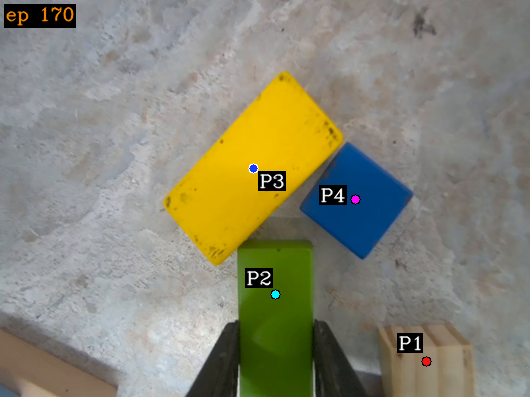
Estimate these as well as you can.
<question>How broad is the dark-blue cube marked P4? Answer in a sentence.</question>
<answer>I'd put it at 0.030 metres.</answer>
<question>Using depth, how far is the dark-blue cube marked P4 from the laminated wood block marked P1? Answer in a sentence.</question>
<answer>My estimate is 0.062 metres.</answer>
